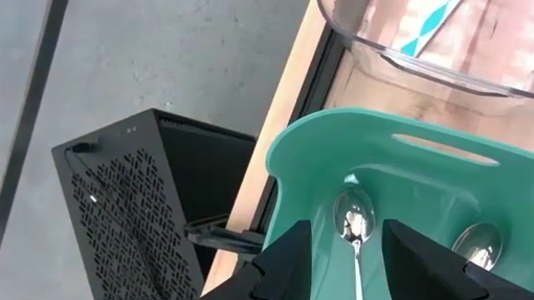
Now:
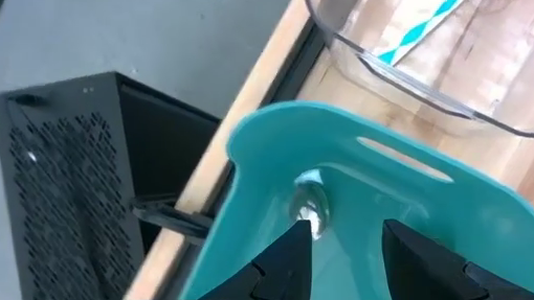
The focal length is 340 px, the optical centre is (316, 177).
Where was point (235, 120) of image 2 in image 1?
[270, 137]
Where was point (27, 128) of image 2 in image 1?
[86, 173]
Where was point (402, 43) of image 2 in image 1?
[423, 31]
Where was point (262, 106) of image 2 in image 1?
[293, 118]
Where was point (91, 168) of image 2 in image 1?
[144, 201]
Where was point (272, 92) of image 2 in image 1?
[301, 102]
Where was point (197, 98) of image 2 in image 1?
[229, 120]
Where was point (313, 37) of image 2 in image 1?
[332, 42]
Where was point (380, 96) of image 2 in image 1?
[408, 89]
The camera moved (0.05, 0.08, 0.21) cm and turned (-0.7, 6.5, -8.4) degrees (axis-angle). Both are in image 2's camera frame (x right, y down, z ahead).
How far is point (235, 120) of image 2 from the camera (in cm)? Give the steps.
In image 1: (270, 137)
Lens distortion: small
With the camera's turn undone = (270, 137) rotated by (0.7, -6.5, 8.4) degrees = (237, 123)
Disparity in y = 123 − 120 = 3 px, too small to triangulate
Depth by eye ≈ 29.2 cm
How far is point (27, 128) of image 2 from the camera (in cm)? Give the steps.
In image 1: (86, 173)
Lens distortion: small
With the camera's turn undone = (86, 173) rotated by (0.7, -6.5, 8.4) degrees = (28, 129)
Disparity in x = 28 − 27 = 1 px, too small to triangulate
Depth by eye ≈ 59.0 cm
